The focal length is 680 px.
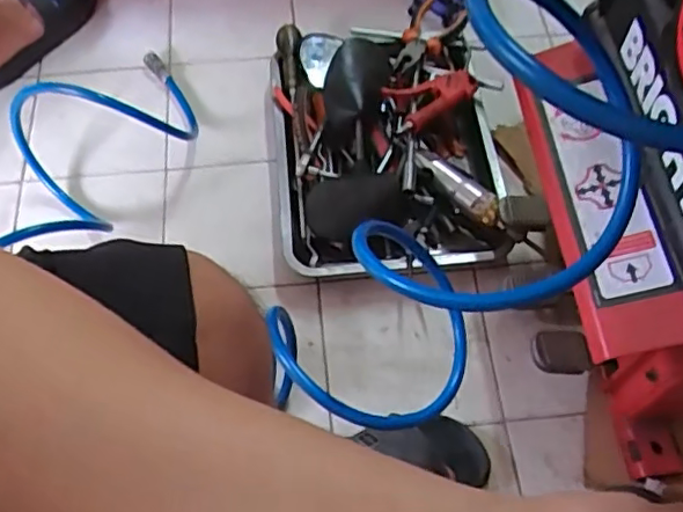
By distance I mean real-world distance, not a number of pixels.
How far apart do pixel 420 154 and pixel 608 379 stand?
350 mm

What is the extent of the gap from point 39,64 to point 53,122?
0.167m

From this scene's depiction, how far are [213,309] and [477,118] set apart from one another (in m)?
0.762

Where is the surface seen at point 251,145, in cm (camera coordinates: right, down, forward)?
(-13.0, -16.1, 98.5)

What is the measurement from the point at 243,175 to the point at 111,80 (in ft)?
0.973

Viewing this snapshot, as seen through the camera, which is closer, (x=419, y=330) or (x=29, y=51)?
(x=419, y=330)

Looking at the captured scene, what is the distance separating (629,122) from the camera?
0.922 feet

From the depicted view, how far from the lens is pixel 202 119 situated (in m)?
1.044

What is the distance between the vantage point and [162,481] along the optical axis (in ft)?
0.592

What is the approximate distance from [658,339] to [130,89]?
33.30 inches

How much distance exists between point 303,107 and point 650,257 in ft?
1.770

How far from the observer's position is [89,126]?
0.984 metres

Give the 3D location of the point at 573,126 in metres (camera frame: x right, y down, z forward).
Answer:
(0.232, -0.129, 0.677)

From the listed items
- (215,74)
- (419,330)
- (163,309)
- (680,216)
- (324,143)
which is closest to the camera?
(163,309)

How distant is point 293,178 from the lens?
0.905 meters

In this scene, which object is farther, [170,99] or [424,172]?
[170,99]

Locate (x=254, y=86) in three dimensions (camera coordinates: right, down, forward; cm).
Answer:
(-13.1, -25.5, 101.7)

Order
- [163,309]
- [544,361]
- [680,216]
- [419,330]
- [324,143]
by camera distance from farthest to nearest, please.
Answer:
[324,143]
[419,330]
[544,361]
[680,216]
[163,309]

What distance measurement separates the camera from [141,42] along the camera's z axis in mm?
1090

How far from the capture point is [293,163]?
903mm

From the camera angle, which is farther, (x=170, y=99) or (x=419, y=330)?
(x=170, y=99)

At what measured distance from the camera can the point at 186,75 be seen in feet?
3.489

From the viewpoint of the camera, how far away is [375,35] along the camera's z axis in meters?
0.983
